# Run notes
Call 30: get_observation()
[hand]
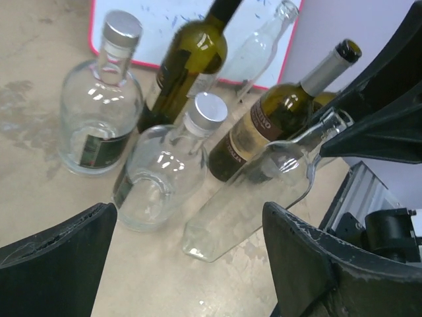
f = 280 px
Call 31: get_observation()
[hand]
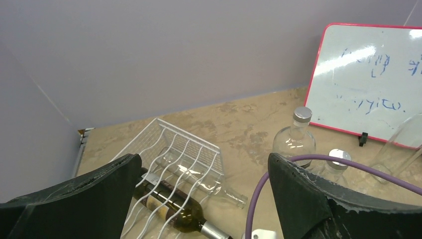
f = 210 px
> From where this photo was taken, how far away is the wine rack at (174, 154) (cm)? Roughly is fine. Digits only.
63
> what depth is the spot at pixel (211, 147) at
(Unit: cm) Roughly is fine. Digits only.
50
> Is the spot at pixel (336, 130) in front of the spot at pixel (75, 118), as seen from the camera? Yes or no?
yes
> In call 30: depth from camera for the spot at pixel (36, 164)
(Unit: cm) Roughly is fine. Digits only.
38
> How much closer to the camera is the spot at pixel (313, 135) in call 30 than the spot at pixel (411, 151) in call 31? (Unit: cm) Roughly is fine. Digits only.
19
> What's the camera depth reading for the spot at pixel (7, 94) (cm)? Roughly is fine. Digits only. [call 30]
41
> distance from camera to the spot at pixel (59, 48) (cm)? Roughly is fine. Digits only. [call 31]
57
